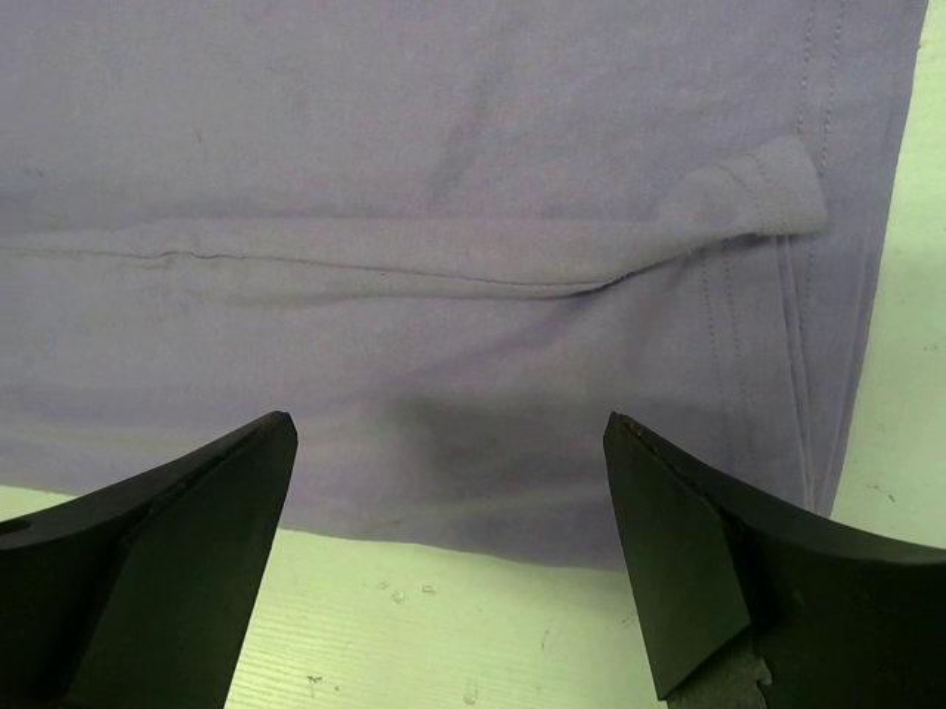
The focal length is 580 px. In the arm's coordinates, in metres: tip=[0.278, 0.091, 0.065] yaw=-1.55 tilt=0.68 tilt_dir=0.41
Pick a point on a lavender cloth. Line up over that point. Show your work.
Lavender cloth: pixel (451, 229)
Going straight down, the gripper lands at: (502, 371)
Gap right in the picture ≈ -0.017 m
Gap up in the picture ≈ 0.047 m
Picture right, in the arm's axes = (cos(yaw), sin(yaw)) = (cos(-1.55), sin(-1.55)) = (0.021, -1.000)
Picture up, in the arm's axes = (-sin(yaw), cos(yaw)) = (1.000, 0.021)
Move = gap right · picture right + gap up · picture up = -0.017 · (0.021, -1.000) + 0.047 · (1.000, 0.021) = (0.047, 0.018) m
New position = tip + move = (0.278, 0.091) + (0.047, 0.018) = (0.325, 0.109) m
Distance to move = √(0.047² + 0.018²) = 0.050 m
Lined up already (within 0.02 m)? 0.050 ≥ 0.02, so no
